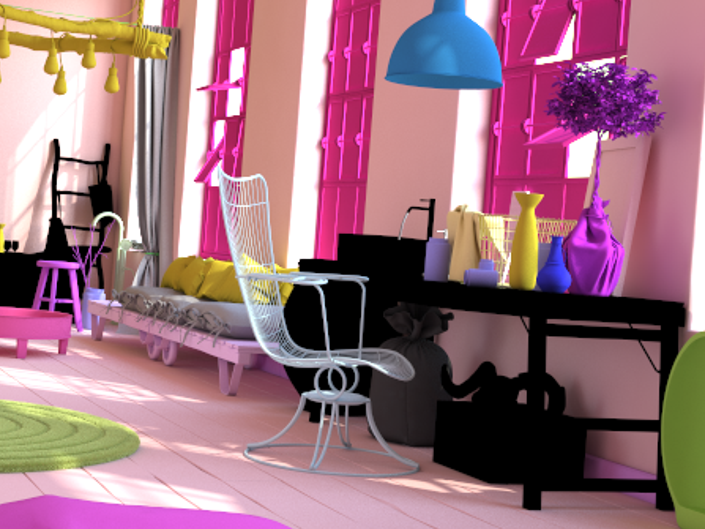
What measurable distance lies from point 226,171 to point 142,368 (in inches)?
110

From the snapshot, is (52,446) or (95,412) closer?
(52,446)

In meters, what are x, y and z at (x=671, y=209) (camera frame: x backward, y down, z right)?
(-5.77, -0.22, 1.28)

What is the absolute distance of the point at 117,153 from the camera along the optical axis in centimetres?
1402

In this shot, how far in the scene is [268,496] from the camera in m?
5.12

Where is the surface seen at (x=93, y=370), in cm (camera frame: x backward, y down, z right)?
(-891, 68, -166)

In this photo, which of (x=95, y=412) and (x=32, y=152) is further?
(x=32, y=152)

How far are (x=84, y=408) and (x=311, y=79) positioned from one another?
344 centimetres

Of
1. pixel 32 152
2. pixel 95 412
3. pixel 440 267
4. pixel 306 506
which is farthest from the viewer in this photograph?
pixel 32 152

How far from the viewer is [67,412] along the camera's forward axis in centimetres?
649

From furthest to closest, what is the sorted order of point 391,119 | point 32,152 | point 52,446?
point 32,152 → point 391,119 → point 52,446

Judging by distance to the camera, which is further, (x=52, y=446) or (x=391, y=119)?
(x=391, y=119)

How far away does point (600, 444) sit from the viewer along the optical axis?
6124mm

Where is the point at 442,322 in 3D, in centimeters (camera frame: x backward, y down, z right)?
(-684, 28, 43)

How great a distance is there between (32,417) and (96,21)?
12.4 ft

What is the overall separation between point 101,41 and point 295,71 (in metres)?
1.36

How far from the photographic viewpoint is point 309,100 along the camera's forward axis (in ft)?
31.7

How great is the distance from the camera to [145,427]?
6.60 m

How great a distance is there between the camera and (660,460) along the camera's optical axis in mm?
5604

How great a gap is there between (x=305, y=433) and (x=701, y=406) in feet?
7.11

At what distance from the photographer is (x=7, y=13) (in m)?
8.73

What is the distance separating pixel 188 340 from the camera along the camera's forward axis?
29.2 ft

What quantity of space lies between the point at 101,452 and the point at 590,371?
2167 millimetres
